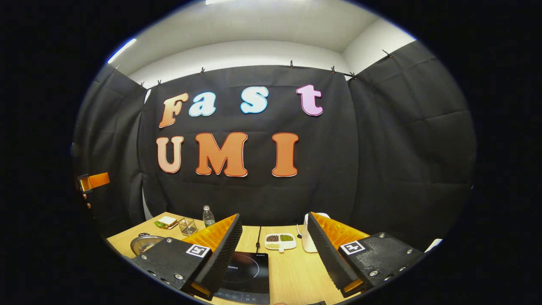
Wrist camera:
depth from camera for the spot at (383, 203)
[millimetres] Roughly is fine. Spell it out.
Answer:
Five hundred eighty-eight millimetres.
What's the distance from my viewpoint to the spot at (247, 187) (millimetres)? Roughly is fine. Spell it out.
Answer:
Eight hundred twenty-three millimetres.
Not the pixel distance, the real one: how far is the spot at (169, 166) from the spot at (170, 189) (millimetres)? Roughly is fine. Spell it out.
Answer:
Two hundred five millimetres.
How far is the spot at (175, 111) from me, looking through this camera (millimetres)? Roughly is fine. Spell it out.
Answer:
Eight hundred twenty-eight millimetres.
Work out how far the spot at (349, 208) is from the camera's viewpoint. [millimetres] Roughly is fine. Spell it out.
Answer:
Eight hundred thirteen millimetres.
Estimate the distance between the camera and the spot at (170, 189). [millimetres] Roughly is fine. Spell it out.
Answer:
Eight hundred one millimetres.
